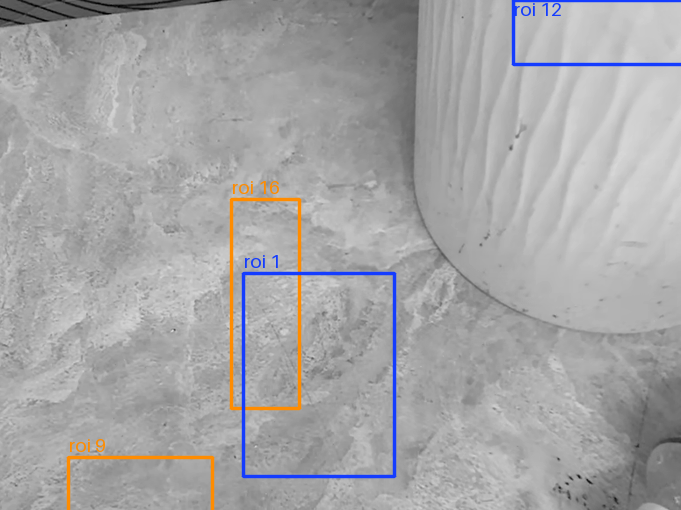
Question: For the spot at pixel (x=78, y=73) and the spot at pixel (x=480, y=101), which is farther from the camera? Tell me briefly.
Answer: The spot at pixel (x=78, y=73), by depth.

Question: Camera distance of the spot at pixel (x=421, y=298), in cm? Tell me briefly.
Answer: Maybe 36.8 centimetres.

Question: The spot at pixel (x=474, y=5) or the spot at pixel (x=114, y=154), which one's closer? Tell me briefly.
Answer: The spot at pixel (x=474, y=5) is nearer the lens.

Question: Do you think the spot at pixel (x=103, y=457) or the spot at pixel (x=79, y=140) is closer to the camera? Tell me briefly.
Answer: It's the spot at pixel (x=103, y=457).

